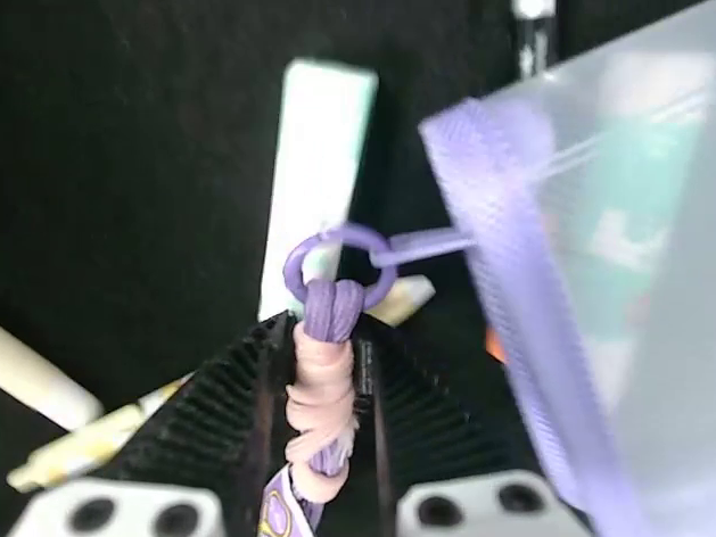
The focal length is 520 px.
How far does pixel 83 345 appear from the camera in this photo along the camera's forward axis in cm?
15.1

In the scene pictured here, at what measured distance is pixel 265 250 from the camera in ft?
0.44

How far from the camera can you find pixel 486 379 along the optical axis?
0.15 m

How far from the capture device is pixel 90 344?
151 millimetres

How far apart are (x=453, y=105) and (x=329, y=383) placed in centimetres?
6.9

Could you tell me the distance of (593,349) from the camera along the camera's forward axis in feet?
0.42

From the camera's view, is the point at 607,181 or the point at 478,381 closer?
the point at 607,181

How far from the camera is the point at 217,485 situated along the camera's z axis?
79 mm

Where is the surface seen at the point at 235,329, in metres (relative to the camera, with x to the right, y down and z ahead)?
(-0.035, 0.017, 0.145)

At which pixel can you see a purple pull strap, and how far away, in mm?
[323,305], 110 mm

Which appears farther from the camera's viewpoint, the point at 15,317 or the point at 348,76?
the point at 15,317

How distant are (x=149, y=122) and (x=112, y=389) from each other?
3.30 inches

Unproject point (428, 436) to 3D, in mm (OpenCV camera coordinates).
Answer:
(13, 30, 92)

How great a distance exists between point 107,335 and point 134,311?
0.042 ft

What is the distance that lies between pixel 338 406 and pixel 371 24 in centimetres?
8.6

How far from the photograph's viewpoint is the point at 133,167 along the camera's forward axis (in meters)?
0.13

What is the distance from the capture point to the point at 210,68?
115 millimetres
